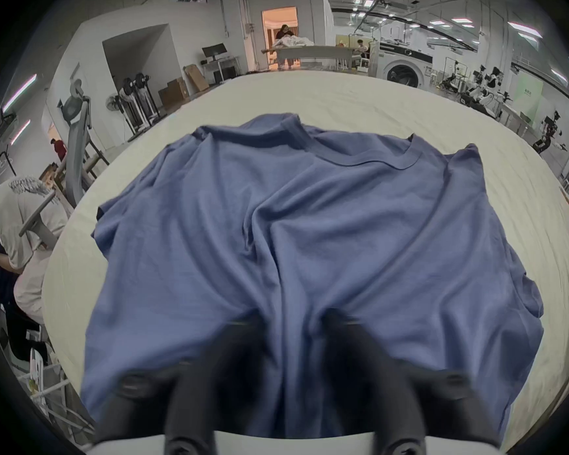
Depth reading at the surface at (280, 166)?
about 23.5 centimeters
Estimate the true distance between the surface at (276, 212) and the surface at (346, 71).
about 628.6 centimeters
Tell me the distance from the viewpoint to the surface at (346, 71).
about 402.7 centimeters
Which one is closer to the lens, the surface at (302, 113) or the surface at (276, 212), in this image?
the surface at (276, 212)
